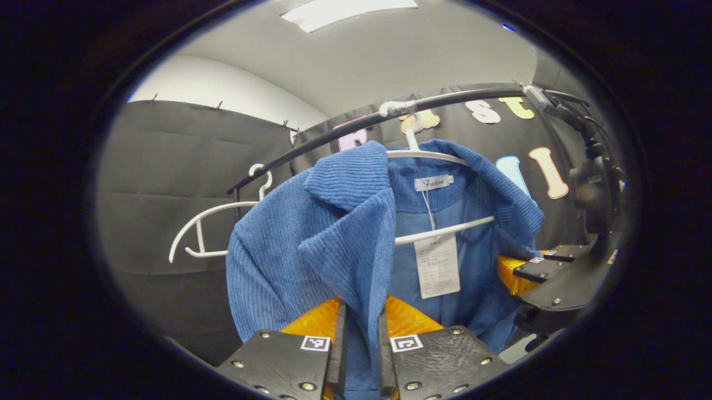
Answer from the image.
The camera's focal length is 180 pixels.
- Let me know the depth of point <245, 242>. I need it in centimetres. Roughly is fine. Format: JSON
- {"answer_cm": 12}
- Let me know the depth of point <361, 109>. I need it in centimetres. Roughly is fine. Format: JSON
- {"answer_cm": 117}
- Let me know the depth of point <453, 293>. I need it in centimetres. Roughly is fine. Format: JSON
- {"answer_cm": 16}
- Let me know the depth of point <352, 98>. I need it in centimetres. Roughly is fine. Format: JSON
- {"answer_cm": 242}
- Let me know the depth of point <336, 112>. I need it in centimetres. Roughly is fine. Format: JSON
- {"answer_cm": 278}
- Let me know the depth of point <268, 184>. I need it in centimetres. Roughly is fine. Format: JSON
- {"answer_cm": 39}
